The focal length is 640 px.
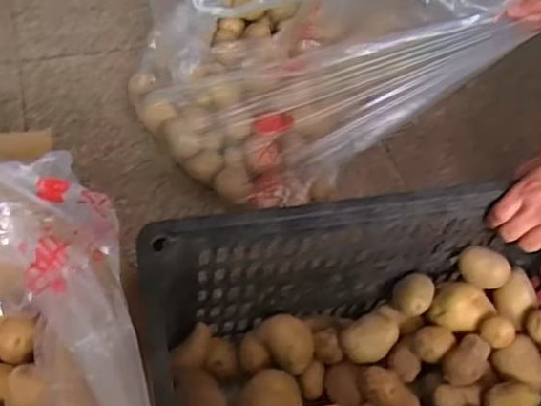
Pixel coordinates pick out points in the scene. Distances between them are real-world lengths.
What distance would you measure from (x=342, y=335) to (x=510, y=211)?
232 millimetres

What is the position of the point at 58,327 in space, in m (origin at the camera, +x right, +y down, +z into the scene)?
(-0.165, 0.097, 0.489)

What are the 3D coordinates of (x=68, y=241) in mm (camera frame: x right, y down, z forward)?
(-167, 32, 519)

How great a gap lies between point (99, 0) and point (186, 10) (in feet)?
0.91

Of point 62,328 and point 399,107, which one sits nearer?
point 62,328

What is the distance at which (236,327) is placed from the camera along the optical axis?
805 mm

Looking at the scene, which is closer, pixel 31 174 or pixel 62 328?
pixel 62 328

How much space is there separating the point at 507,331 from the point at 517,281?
6.6 cm

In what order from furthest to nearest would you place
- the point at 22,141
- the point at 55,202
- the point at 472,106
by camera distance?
the point at 472,106 → the point at 22,141 → the point at 55,202

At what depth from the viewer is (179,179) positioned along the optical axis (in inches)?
41.06

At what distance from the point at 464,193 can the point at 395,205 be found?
80 mm

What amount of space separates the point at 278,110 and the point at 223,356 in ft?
1.33

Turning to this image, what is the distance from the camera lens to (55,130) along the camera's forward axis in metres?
1.05

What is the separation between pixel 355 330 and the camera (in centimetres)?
74.9

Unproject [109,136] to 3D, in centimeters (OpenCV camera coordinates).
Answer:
(-27.4, -11.4, 107.0)

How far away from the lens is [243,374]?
0.78m

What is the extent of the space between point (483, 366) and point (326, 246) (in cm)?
21.6

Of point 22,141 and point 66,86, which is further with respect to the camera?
point 66,86

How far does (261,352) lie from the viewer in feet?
2.50

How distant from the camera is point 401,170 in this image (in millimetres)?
1093

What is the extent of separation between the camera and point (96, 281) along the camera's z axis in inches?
20.49

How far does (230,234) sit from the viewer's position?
0.64m

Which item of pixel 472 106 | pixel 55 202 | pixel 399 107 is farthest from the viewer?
pixel 472 106
